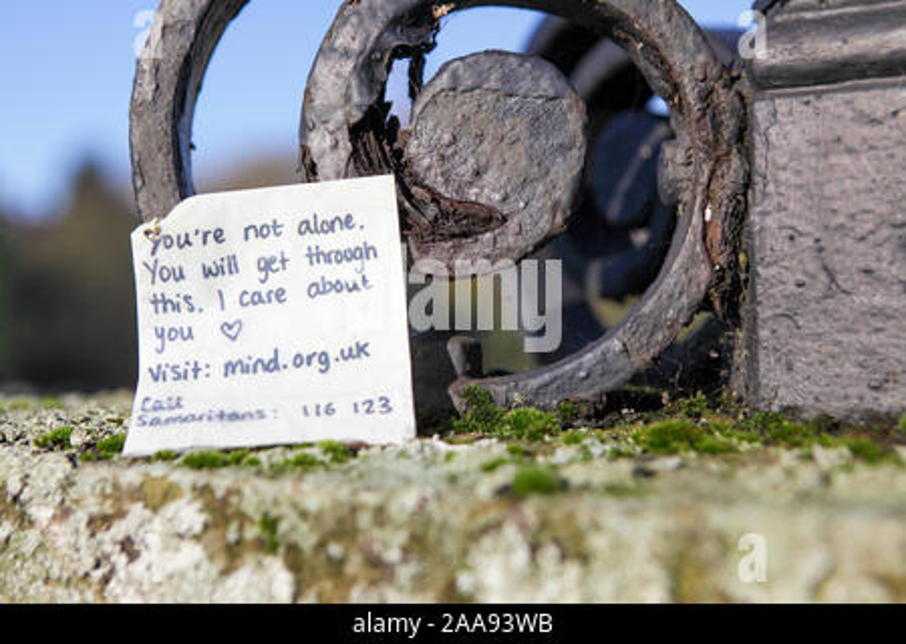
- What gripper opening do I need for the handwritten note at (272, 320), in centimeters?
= 7.7
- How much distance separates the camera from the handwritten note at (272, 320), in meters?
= 0.306
